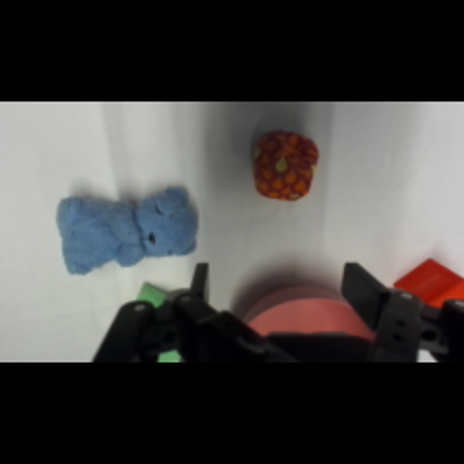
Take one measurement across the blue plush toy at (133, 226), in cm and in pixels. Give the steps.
Actual size ~ 13.8 cm
Edges: (63, 238), (195, 216)
Apparent size = sqrt((195 - 63)**2 + (238 - 216)**2) = 134 px
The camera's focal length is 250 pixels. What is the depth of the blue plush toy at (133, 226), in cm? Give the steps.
Depth = focal length * actual size / apparent size = 250 * 13.8 / 134 = 25.7 cm
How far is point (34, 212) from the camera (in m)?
0.300
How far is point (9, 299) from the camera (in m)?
0.338
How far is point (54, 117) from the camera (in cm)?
26.6
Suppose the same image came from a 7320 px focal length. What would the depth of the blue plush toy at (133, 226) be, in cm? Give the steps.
Depth = focal length * actual size / apparent size = 7320 * 13.8 / 134 = 753.9 cm
